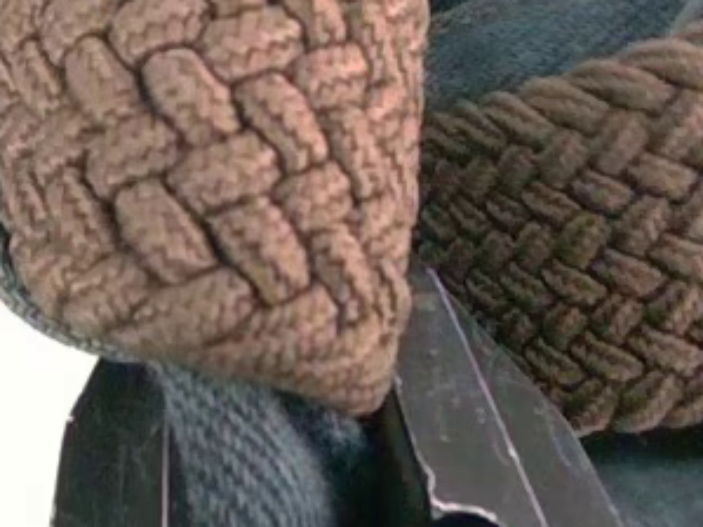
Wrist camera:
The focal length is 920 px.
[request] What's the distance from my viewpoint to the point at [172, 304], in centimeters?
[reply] That's 5.7 centimeters.
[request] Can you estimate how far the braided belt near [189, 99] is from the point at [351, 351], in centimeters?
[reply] About 2.0 centimeters.
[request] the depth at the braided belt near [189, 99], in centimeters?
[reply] I'd estimate 5.6 centimeters.
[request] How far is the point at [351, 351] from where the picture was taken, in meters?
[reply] Its depth is about 0.063 meters.
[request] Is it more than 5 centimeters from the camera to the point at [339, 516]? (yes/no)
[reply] yes
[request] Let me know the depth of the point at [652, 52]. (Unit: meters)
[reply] It's 0.081 meters away.
